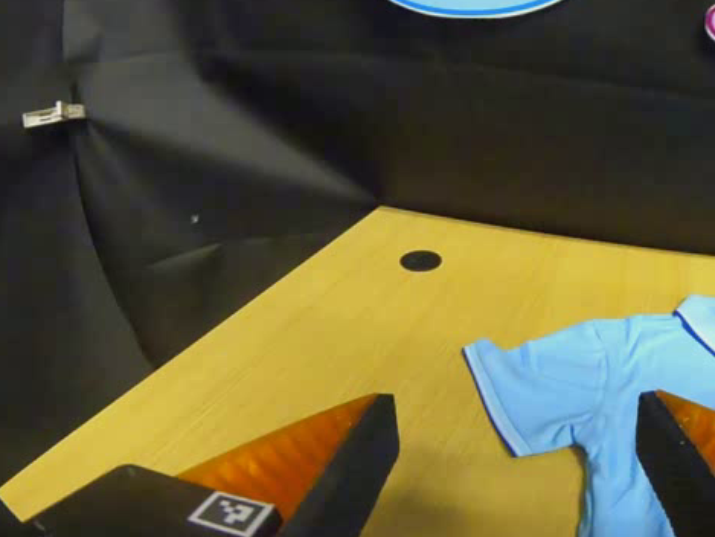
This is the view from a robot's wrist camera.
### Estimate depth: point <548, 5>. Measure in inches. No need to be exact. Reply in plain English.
Approximately 16 inches.

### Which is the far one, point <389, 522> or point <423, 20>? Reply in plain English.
Looks like point <423, 20>.

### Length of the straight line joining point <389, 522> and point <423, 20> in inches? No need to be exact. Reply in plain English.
I'd say 21 inches.

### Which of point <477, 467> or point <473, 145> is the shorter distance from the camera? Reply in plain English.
I'd say point <477, 467>.

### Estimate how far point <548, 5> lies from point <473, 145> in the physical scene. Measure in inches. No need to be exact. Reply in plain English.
I'd say 9 inches.

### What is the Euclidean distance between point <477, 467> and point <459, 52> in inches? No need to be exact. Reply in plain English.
About 18 inches.

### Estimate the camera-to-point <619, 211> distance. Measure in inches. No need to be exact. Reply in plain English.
It's 21 inches away.

